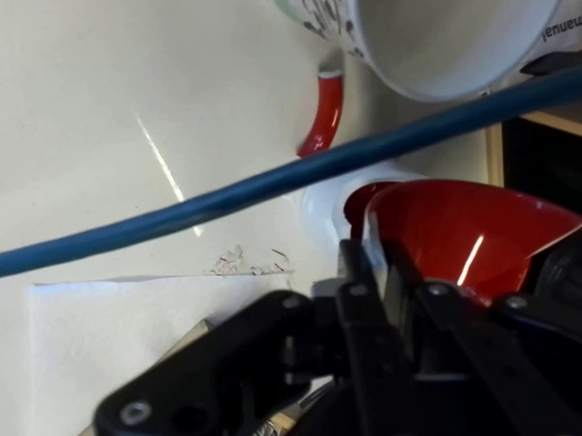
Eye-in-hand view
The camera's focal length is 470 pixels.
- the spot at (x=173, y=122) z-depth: 24.6 centimeters
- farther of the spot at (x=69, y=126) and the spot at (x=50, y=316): The spot at (x=50, y=316)
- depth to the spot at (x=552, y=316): 11.5 centimeters
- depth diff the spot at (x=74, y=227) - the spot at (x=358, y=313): 13.4 centimeters
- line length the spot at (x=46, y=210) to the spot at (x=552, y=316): 22.5 centimeters
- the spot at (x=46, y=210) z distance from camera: 23.7 centimeters
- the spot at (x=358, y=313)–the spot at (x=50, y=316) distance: 21.7 centimeters
